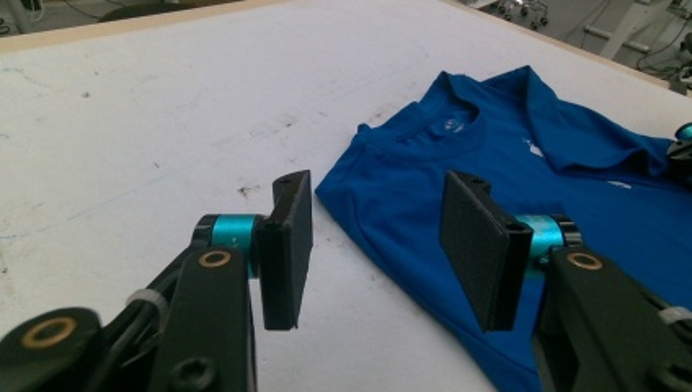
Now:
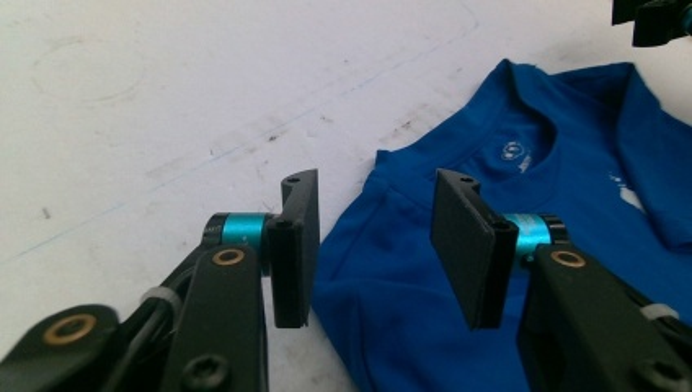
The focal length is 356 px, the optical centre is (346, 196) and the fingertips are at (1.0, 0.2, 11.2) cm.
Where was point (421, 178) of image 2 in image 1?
[388, 139]
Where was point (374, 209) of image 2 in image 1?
[358, 154]
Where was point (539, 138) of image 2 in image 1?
[469, 117]
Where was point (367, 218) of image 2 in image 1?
[354, 160]
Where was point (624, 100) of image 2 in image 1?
[527, 90]
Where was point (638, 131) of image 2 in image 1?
[542, 111]
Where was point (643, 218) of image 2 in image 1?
[544, 160]
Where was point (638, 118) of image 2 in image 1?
[539, 100]
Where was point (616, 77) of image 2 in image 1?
[520, 76]
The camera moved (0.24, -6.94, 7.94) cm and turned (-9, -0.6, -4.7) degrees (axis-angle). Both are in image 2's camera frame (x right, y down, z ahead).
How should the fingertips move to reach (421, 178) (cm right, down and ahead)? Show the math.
Same point in image 1: (388, 139)
Lens distortion: small
Without the rotation = (388, 139) rotated by (9, 0.6, 4.7) degrees = (401, 84)
Parallax in y = 84 − 178 = -94 px
Pixels from centre = 84 − 196 = -112 px
Depth = (focal length × move down − pixels from centre × move ahead) / parallax = (356 × (-6.94) − (-112) × 7.94) / (-94) = (-2470.64 − (-889.28)) / (-94) = -1581.36 / (-94) = 16.8 cm
Right of the camera = (x − centre x) × depth / focal length = (421 − 346) × 16.8 / 356 = 3.5 cm
Down from the camera = (y − centre y) × depth / focal length = (178 − 196) × 16.8 / 356 = -0.8 cm
Offset = (right, down, depth) − fingertips = (3.5, -0.8, 16.8) − (1.0, 0.2, 11.2) = (2.5, -1.0, 5.6) cm
Between the fingers? no
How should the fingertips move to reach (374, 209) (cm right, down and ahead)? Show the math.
Same point in image 1: (358, 154)
Lens distortion: small
Without the rotation = (358, 154) rotated by (9, 0.6, 4.7) degrees = (368, 97)
Parallax in y = 97 − 209 = -112 px
Pixels from centre = 97 − 196 = -99 px
Depth = (focal length × move down − pixels from centre × move ahead) / parallax = (356 × (-6.94) − (-99) × 7.94) / (-112) = (-2470.64 − (-786.06)) / (-112) = -1684.58 / (-112) = 15.0 cm
Right of the camera = (x − centre x) × depth / focal length = (374 − 346) × 15.0 / 356 = 1.2 cm
Down from the camera = (y − centre y) × depth / focal length = (209 − 196) × 15.0 / 356 = 0.5 cm
Offset = (right, down, depth) − fingertips = (1.2, 0.5, 15.0) − (1.0, 0.2, 11.2) = (0.2, 0.3, 3.8) cm
Between the fingers? no
